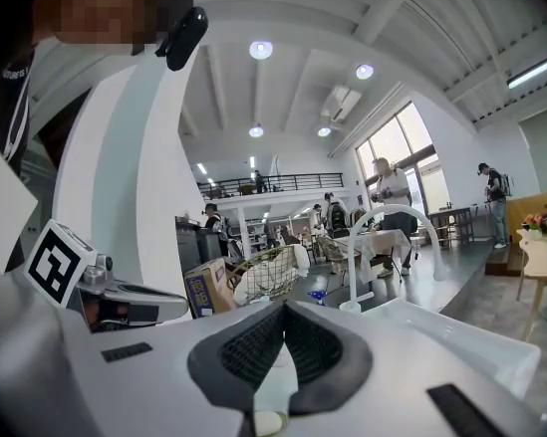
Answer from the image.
- the surface at (365, 168)/the surface at (302, 287) closer to camera: surface at (302, 287)
- the surface at (391, 150) z distance from camera (m): 4.11
- distance camera to the surface at (220, 195) (m): 5.94
- the surface at (241, 131) camera depth (m): 5.82
- range to the surface at (295, 151) (m): 6.18
